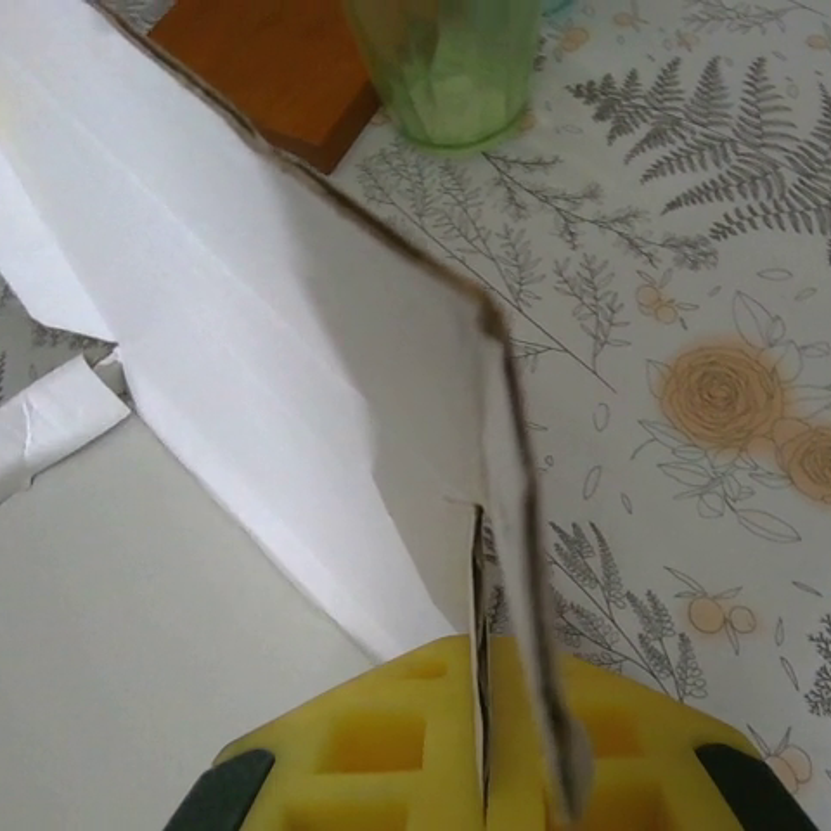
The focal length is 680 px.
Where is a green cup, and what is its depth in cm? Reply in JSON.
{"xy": [447, 61], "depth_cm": 24.3}
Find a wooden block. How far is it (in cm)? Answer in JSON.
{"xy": [283, 59], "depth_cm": 30.6}
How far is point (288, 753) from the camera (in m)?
0.06
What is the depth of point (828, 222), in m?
0.27
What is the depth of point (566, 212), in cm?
28.1
